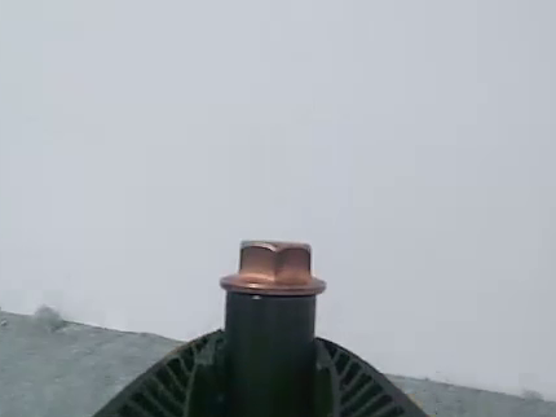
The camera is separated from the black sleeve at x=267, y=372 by 0.11m.
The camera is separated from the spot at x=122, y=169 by 0.47m.
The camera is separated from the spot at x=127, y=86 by 0.46m.
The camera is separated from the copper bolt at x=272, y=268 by 0.11m.
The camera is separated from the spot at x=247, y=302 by 0.11m.
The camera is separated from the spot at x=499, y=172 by 0.39m.
